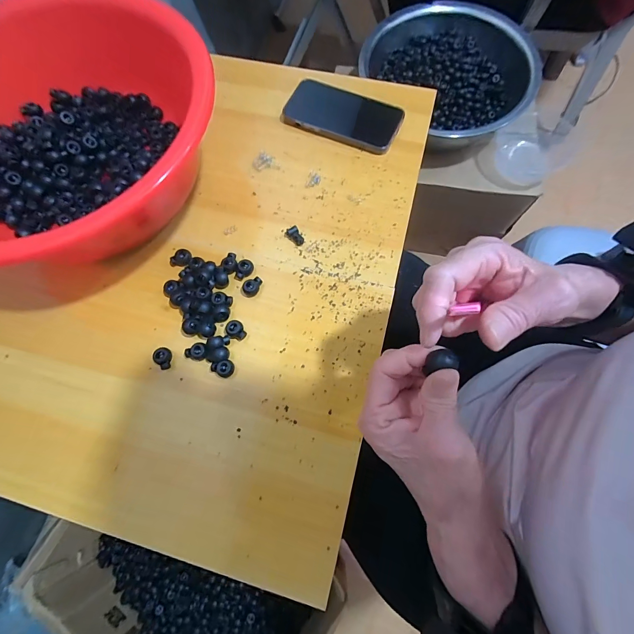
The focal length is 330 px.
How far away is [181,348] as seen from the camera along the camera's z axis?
1.123 feet

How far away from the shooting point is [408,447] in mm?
198

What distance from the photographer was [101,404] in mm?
325

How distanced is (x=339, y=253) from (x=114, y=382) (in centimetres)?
27.4

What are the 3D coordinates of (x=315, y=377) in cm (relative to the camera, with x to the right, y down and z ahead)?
(-0.2, 6.1, 32.8)

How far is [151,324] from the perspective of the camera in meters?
0.353

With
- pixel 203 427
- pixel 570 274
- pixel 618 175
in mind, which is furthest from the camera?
pixel 618 175

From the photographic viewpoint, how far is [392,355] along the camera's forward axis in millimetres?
210

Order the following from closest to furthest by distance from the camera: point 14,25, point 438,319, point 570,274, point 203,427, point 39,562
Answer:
point 438,319 → point 570,274 → point 203,427 → point 14,25 → point 39,562

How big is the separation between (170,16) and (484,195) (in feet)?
1.923

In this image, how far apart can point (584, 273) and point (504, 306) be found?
0.095m

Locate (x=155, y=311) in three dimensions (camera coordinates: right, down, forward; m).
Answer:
(-0.178, -0.005, 0.357)

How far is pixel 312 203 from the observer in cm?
39.3

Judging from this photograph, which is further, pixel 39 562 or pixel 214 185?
pixel 39 562

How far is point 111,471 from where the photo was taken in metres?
0.305

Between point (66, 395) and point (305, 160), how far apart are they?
1.226 ft

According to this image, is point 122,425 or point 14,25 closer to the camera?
point 122,425

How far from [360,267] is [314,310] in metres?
0.072

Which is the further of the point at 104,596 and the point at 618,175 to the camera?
the point at 618,175

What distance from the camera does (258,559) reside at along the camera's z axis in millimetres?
276

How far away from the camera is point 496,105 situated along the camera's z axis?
675 mm

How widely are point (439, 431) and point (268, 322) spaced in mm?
209

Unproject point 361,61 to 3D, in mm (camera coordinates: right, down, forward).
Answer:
(91, -521, 665)
